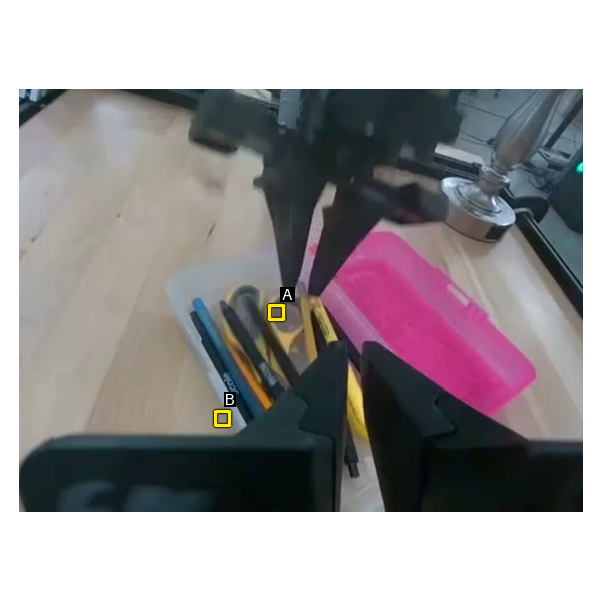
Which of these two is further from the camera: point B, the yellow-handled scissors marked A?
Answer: The yellow-handled scissors marked A
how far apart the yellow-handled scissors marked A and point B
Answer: Approximately 10.4 cm
